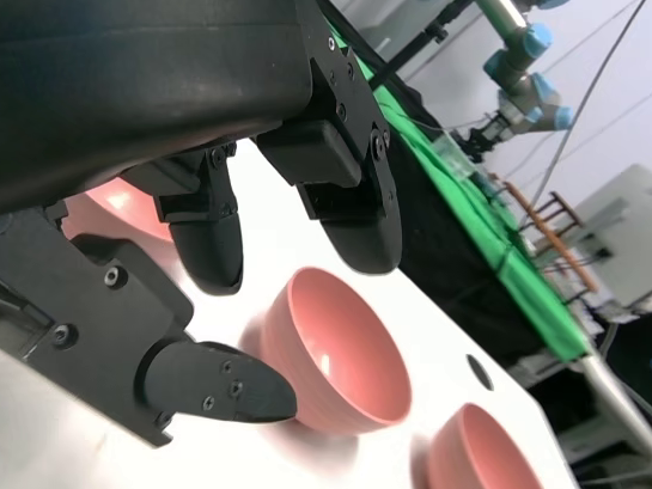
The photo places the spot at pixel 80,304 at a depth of 0.08 m.
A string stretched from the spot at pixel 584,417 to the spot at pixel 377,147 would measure 1.62 m.
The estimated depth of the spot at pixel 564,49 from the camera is 2.01 m.
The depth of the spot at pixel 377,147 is 0.14 m.
